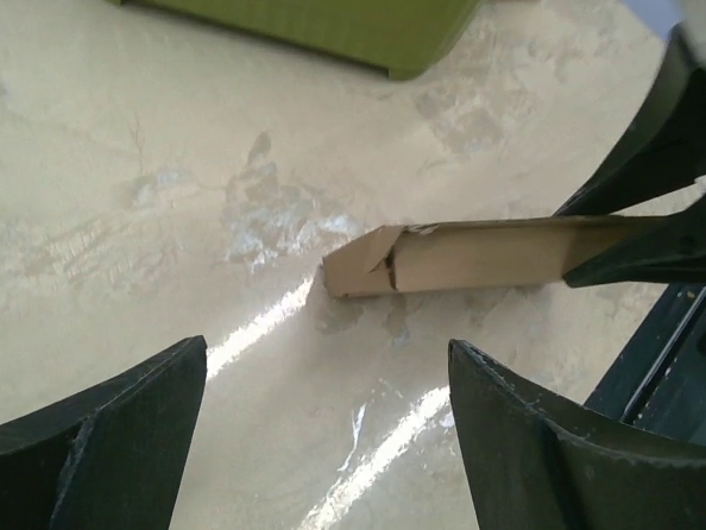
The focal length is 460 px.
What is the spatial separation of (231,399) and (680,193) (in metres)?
0.465

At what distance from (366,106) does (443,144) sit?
3.12 inches

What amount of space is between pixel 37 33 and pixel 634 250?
0.434 m

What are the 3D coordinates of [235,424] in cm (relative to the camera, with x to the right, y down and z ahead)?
(-7.6, 10.3, 29.6)

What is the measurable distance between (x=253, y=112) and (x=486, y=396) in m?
0.340

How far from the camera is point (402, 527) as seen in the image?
0.990 ft

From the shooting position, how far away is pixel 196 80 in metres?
0.381

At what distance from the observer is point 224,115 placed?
1.233 feet

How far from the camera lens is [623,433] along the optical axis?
0.078m

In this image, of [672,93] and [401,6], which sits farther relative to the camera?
[401,6]

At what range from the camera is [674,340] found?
42.4 centimetres

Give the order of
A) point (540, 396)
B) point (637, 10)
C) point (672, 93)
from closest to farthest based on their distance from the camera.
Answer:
1. point (540, 396)
2. point (672, 93)
3. point (637, 10)

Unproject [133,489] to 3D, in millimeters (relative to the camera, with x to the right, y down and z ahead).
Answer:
(-46, 47, 96)

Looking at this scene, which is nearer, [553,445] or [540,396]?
[553,445]

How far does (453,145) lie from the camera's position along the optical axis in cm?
43.3

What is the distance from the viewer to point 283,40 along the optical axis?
0.421 meters

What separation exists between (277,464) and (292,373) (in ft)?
0.192

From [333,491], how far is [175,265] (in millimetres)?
186

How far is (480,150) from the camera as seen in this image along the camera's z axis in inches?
17.35

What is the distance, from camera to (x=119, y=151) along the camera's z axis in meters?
0.340

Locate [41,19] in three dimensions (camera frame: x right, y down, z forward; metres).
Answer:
(-0.244, -0.192, 0.361)

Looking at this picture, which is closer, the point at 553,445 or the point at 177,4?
the point at 553,445

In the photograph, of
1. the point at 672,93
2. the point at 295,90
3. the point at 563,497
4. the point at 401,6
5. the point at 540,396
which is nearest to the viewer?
the point at 563,497
